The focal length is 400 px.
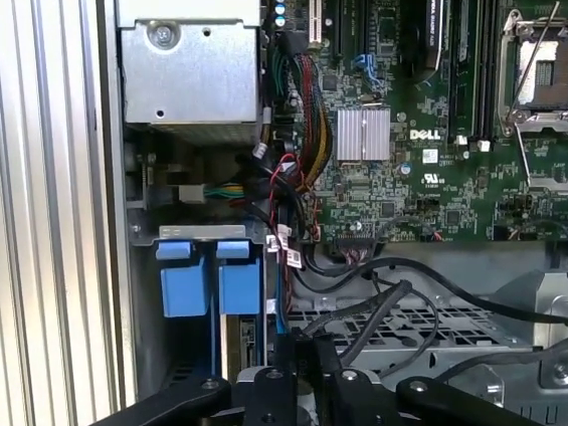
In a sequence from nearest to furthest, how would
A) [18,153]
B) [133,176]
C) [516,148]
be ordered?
[133,176], [18,153], [516,148]

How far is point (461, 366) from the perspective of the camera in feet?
0.848

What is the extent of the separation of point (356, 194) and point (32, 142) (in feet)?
0.926

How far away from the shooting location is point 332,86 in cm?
33.7

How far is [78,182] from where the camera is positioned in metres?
0.341

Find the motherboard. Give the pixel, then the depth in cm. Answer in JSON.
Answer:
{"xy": [401, 145], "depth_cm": 34.7}

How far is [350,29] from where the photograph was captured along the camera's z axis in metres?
0.335

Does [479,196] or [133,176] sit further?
[479,196]

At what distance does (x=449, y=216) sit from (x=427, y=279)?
0.203 feet

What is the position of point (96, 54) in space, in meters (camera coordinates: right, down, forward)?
(-0.160, -0.135, 0.336)

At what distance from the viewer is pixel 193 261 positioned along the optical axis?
20.7 centimetres

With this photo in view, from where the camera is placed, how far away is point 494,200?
361 mm

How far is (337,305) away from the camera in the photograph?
365 millimetres

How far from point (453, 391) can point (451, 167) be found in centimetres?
28.8

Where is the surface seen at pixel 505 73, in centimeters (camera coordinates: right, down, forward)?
(18.9, -11.9, 34.8)

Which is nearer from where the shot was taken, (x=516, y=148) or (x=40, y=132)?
(x=40, y=132)

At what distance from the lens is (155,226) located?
8.47 inches

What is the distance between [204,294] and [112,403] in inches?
8.93
